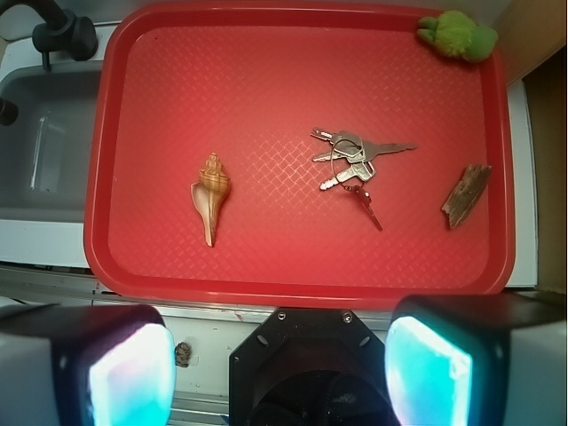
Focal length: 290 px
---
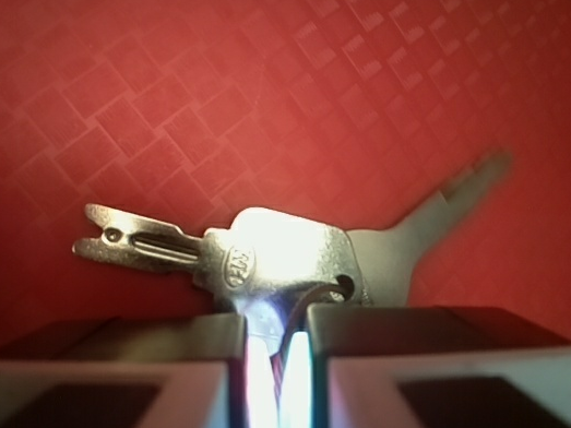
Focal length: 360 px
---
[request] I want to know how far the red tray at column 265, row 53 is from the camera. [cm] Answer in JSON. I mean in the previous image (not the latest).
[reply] {"value_cm": 30.1}
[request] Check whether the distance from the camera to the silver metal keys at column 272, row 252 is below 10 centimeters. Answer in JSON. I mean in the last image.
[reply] {"value": true}
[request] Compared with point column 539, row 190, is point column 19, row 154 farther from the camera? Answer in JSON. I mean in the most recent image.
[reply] {"value": false}
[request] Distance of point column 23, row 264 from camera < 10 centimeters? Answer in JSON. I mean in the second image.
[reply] {"value": true}
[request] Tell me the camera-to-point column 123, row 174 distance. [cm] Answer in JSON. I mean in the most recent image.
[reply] {"value_cm": 7.0}
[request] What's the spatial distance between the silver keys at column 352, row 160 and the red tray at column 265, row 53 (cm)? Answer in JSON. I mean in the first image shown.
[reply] {"value_cm": 14.5}
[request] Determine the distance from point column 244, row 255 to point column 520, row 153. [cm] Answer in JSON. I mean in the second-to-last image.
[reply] {"value_cm": 30.5}
